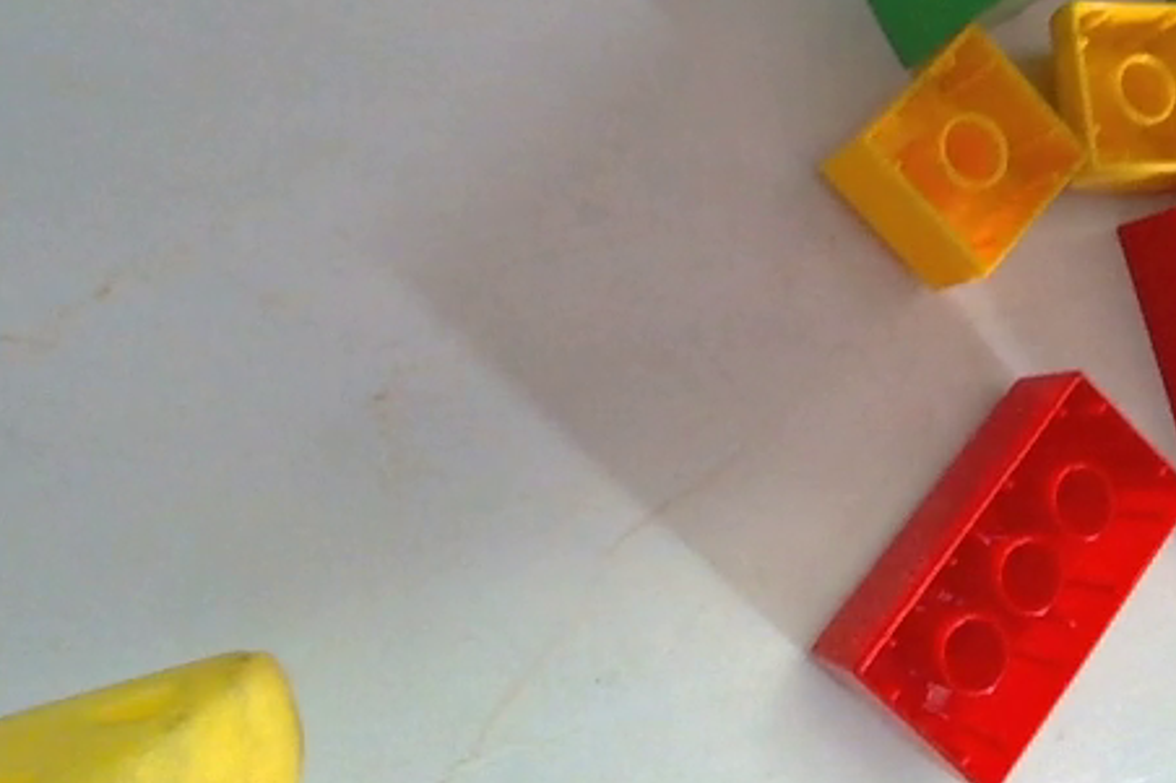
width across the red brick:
35 millimeters
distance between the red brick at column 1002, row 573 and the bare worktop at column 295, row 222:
126 millimeters
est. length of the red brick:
62 millimeters
